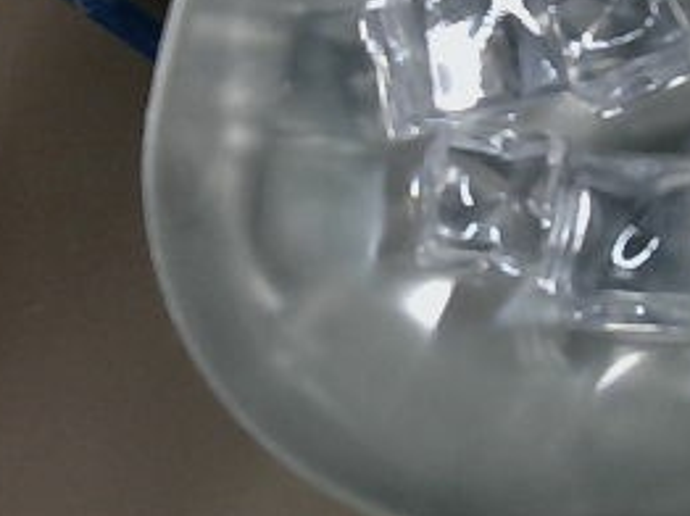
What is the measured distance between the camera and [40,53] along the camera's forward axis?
0.332m

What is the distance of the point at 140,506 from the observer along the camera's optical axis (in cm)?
34.0

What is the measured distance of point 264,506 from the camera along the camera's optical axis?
336mm

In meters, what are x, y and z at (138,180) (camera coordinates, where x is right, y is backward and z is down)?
(-0.055, -0.332, -0.021)

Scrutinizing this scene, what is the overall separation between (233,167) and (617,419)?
2.08 inches

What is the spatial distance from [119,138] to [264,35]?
18.6cm

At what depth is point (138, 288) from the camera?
335 mm

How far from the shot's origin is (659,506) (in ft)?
0.389

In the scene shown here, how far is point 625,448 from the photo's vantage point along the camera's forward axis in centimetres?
12.3

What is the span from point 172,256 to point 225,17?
1.29 inches

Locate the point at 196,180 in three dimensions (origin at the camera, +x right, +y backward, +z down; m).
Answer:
(-0.017, -0.140, -0.009)

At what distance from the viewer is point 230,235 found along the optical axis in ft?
0.458

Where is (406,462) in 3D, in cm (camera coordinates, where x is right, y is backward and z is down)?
(0.6, -12.4, 2.1)

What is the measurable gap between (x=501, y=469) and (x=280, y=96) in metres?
0.055

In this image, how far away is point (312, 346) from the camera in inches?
5.25

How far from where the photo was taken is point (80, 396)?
1.114ft

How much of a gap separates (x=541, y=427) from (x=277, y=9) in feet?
0.210
